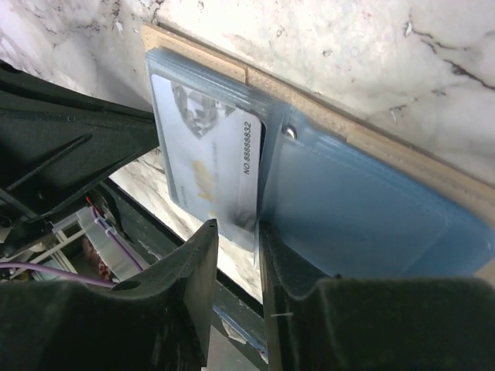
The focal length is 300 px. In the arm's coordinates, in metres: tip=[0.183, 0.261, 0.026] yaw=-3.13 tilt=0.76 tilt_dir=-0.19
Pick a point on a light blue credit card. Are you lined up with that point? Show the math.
Light blue credit card: at (205, 165)
Going straight down, the gripper lands at: (241, 224)
Offset right in the image ≈ -0.019 m
Offset up in the image ≈ 0.029 m
Image right, in the arm's axes = (cos(yaw), sin(yaw)) = (cos(-3.13), sin(-3.13)) = (-1.000, -0.012)
Image up, in the arm's axes = (-sin(yaw), cos(yaw)) = (0.012, -1.000)
Move = offset right * image right + offset up * image up = -0.019 * (-1.000, -0.012) + 0.029 * (0.012, -1.000) = (0.019, -0.029) m
Goal = tip + move = (0.183, 0.261) + (0.019, -0.029) = (0.202, 0.232) m
Length of the move = sqrt(0.019^2 + (-0.029)^2) = 0.035 m
Lined up (within 0.02 m)? 0.035 >= 0.02, so no
